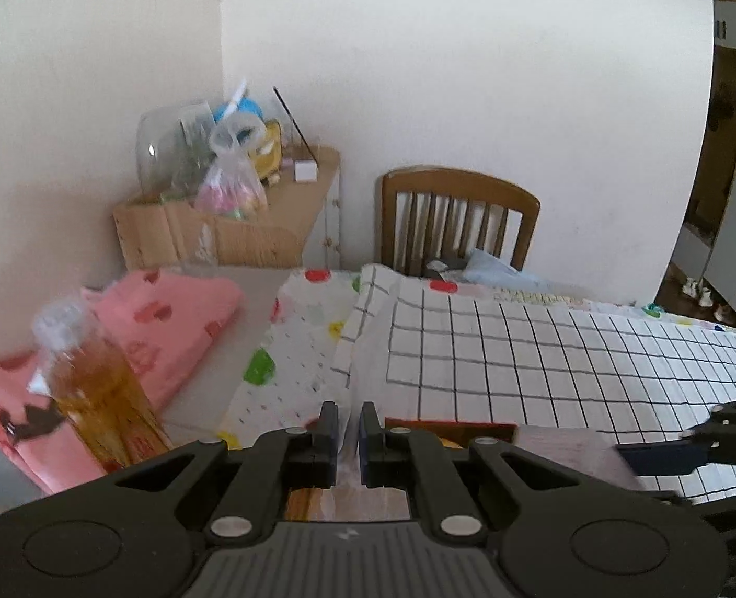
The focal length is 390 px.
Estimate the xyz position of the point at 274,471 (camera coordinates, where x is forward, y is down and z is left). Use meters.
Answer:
(0.076, 0.037, 0.020)

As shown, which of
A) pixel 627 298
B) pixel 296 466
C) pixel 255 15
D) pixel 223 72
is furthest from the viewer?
pixel 627 298

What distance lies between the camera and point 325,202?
0.888 meters

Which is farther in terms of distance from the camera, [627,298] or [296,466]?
[627,298]

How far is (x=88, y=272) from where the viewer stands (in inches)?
21.19

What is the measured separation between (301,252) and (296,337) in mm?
198

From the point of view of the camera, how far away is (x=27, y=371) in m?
0.346

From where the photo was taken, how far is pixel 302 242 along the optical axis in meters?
0.634

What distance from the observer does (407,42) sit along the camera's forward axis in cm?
91.4

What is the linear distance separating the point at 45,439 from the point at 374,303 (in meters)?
0.419

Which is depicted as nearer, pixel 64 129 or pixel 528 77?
pixel 64 129

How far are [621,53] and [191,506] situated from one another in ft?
4.546

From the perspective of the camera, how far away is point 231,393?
1.270 ft

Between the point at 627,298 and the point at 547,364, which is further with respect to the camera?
the point at 627,298

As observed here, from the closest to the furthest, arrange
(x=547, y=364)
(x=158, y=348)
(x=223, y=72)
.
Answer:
(x=158, y=348), (x=547, y=364), (x=223, y=72)

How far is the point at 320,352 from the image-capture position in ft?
1.475

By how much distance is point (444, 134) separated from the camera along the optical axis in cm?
105.8

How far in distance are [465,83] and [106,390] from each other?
3.643 ft

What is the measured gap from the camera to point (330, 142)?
3.571 feet

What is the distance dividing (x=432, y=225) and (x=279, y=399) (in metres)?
0.882

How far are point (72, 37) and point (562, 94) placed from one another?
1.197 metres

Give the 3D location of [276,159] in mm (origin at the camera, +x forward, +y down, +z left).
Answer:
(904, -345, 221)

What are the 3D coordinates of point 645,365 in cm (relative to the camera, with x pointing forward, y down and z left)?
(44.6, 8.8, -39.3)
